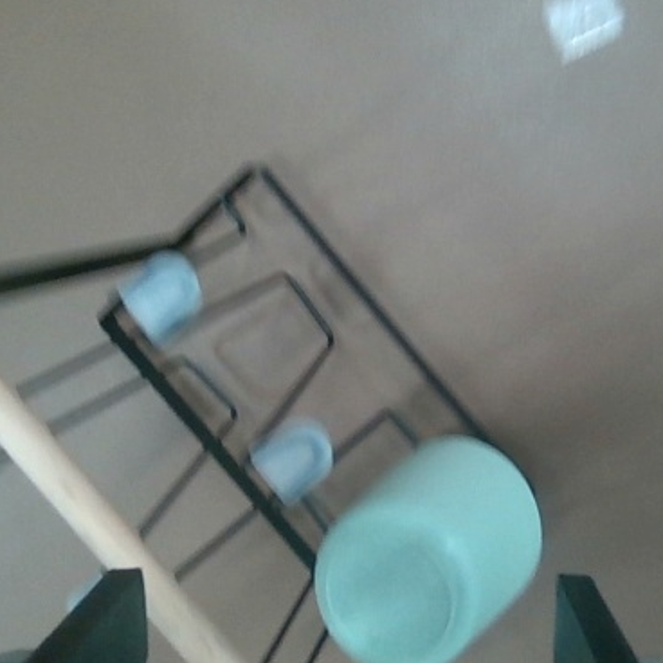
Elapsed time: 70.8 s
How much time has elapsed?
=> The elapsed time is 70.8 seconds.
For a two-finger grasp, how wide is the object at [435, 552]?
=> ~2.6 in.
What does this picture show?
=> A blurry view of a black wire rack with a mint-green cup and small light blue pieces on it, with a pale wooden bar nearby and a plain greyish-brown surface behind.
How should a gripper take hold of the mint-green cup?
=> Gently, around its sides.
